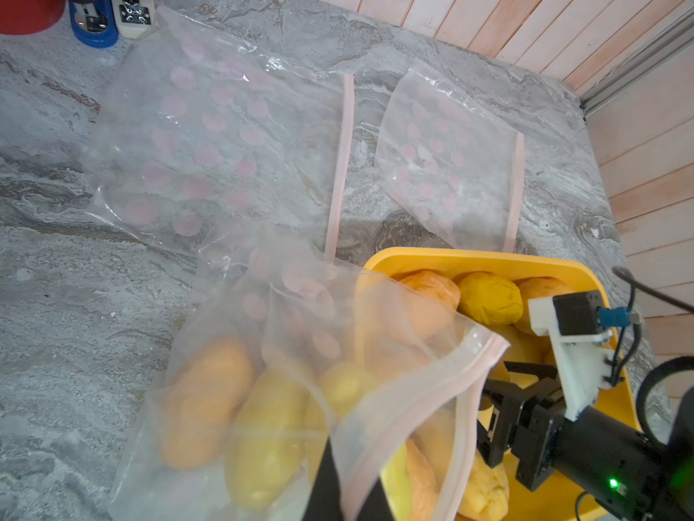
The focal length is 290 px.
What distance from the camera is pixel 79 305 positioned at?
0.785ft

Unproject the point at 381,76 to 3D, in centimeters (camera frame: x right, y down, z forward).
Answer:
(5.0, -24.7, 42.5)

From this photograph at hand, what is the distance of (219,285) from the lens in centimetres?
27.7

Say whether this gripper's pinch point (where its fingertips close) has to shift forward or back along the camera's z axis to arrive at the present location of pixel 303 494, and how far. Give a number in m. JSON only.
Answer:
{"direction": "forward", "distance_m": 0.098}

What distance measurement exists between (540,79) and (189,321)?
0.710 meters

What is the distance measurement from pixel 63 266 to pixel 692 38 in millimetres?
931

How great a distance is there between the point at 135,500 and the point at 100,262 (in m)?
0.181

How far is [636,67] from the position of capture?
1.838 feet

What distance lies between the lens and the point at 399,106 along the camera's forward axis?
41.5cm

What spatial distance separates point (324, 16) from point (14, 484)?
55.3 cm

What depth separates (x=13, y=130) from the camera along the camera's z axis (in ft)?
0.837

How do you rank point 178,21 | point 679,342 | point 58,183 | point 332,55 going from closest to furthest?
point 58,183
point 178,21
point 332,55
point 679,342

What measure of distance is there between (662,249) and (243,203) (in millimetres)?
726

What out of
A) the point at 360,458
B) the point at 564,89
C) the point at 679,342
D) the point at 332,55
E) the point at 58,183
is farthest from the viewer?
the point at 564,89

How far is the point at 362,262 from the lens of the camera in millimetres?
337

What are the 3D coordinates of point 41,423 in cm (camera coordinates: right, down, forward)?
(-22.7, 11.4, 21.3)

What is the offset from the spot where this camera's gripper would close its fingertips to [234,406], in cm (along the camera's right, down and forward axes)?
(-8.6, 5.3, 12.7)

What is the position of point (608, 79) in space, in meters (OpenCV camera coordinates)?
(0.527, -0.340, 0.594)

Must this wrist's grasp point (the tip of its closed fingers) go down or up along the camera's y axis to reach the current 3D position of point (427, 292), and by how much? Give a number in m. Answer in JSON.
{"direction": "up", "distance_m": 0.022}

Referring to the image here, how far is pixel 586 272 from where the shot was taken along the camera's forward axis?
0.360m

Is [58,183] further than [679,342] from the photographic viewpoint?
No

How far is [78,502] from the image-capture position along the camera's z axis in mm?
209

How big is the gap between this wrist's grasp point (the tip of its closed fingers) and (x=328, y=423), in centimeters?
9.7

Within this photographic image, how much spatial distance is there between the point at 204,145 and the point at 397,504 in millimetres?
334

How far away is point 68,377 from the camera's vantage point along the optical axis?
0.225 meters

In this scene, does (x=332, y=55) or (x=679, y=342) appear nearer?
(x=332, y=55)
